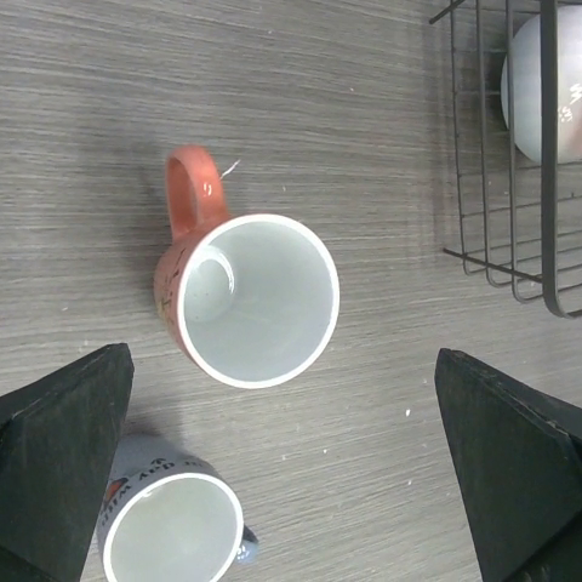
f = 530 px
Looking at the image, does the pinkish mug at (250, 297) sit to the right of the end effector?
No.

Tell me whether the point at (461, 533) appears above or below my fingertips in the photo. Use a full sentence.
The point at (461, 533) appears below the fingertips in the photo.

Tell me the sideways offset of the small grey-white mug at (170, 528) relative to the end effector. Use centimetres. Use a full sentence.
Relative to the jaws, the side-to-side position of the small grey-white mug at (170, 528) is 5.9 centimeters to the left.

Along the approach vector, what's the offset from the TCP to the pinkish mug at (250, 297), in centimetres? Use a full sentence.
In the pointing direction, the distance still to close between the jaws and the pinkish mug at (250, 297) is 12.5 centimeters.

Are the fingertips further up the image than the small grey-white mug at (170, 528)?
Yes.

